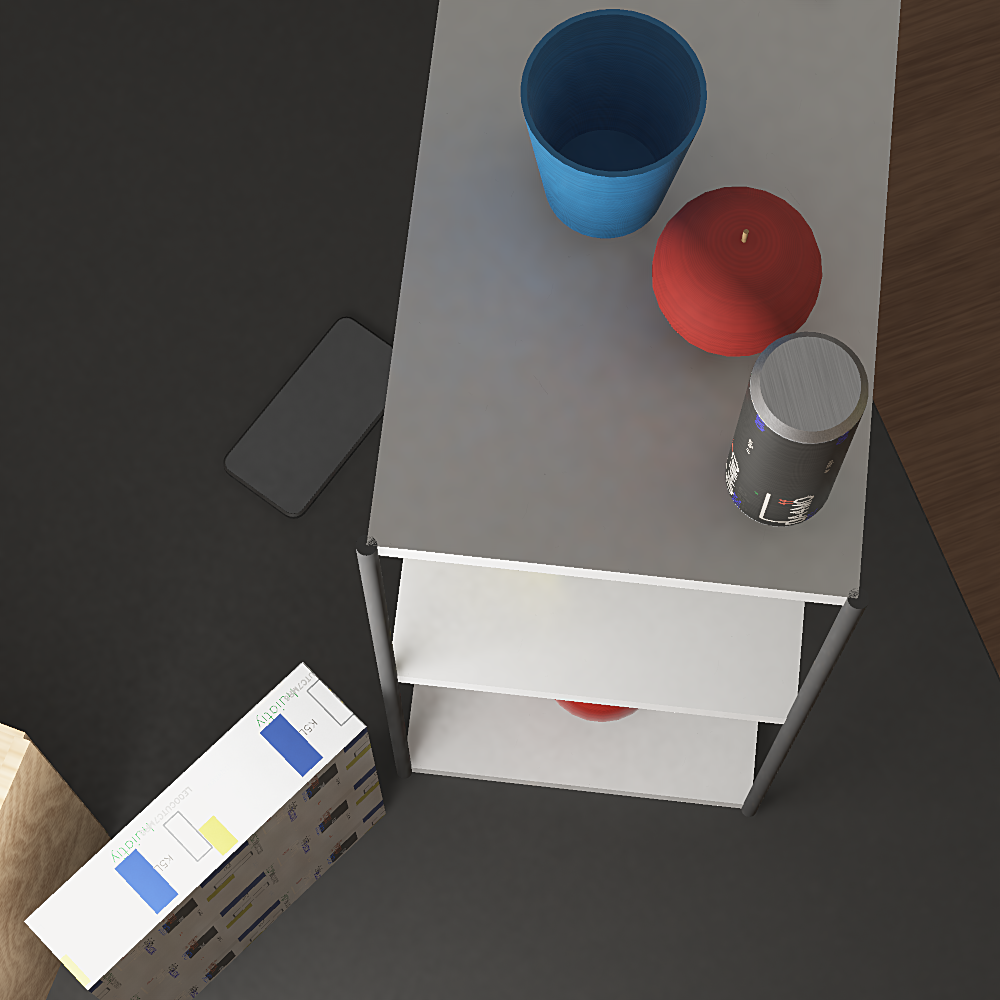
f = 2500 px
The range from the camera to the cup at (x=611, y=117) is 128 centimetres.
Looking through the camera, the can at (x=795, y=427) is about 111 centimetres away.
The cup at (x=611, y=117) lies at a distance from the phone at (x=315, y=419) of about 59 centimetres.
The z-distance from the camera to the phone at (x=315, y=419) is 182 centimetres.
